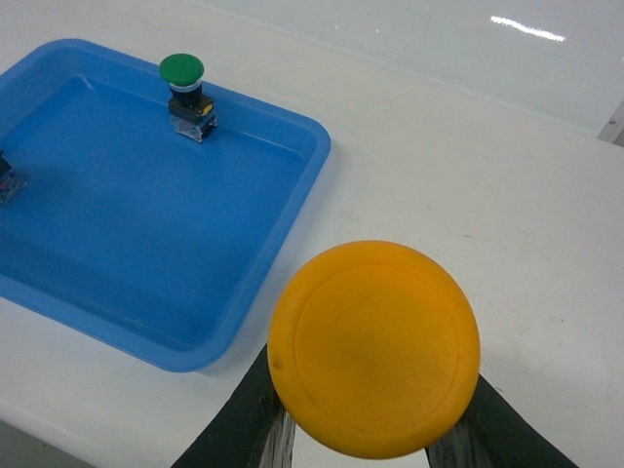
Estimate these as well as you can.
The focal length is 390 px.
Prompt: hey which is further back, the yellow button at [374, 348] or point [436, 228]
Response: Point [436, 228].

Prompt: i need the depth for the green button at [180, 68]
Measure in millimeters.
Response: Approx. 338 mm.

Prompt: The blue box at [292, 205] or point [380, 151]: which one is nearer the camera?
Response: The blue box at [292, 205].

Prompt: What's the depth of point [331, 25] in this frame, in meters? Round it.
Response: Approx. 0.50 m.

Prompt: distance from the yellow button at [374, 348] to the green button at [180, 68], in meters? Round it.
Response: Approx. 0.34 m.

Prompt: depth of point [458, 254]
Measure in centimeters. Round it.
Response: Approx. 36 cm.

